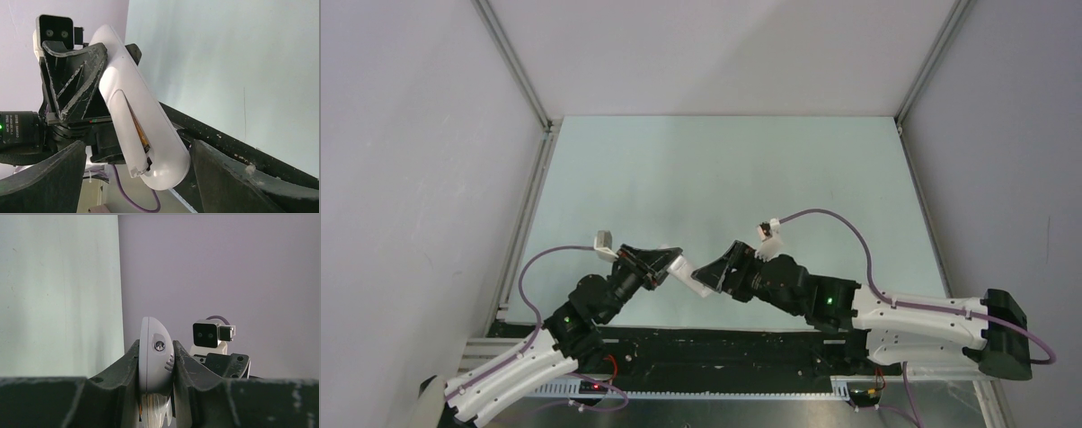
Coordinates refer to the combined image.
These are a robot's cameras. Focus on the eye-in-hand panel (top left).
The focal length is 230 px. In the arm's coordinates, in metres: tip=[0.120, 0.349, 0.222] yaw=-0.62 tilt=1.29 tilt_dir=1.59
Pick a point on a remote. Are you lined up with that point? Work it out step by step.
Remote: pixel (147, 117)
Spot straight below the gripper: (139, 146)
Gap right in the image ~ 0.004 m
Gap up in the image ~ 0.019 m
Image right, in the arm's axes = (cos(yaw), sin(yaw)) = (cos(-0.62), sin(-0.62)) = (0.814, -0.581)
Image up, in the arm's axes = (-sin(yaw), cos(yaw)) = (0.581, 0.814)
Move = gap right * image right + gap up * image up = 0.004 * (0.814, -0.581) + 0.019 * (0.581, 0.814) = (0.014, 0.013) m
New position = tip + move = (0.120, 0.349) + (0.014, 0.013) = (0.134, 0.362) m
Length of the move = sqrt(0.014**2 + 0.013**2) = 0.019 m
Lined up (within 0.02 m)? 0.019 < 0.02, so yes
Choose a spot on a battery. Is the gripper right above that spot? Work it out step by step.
Battery: pixel (139, 131)
Spot straight below the gripper: (139, 146)
Gap right in the image ~ -0.001 m
Gap up in the image ~ 0.009 m
Image right, in the arm's axes = (cos(yaw), sin(yaw)) = (cos(-0.62), sin(-0.62)) = (0.814, -0.581)
Image up, in the arm's axes = (-sin(yaw), cos(yaw)) = (0.581, 0.814)
Move = gap right * image right + gap up * image up = -0.001 * (0.814, -0.581) + 0.009 * (0.581, 0.814) = (0.004, 0.008) m
New position = tip + move = (0.120, 0.349) + (0.004, 0.008) = (0.124, 0.357) m
Length of the move = sqrt(0.004**2 + 0.008**2) = 0.009 m
Lined up (within 0.02 m)? 0.009 < 0.02, so yes
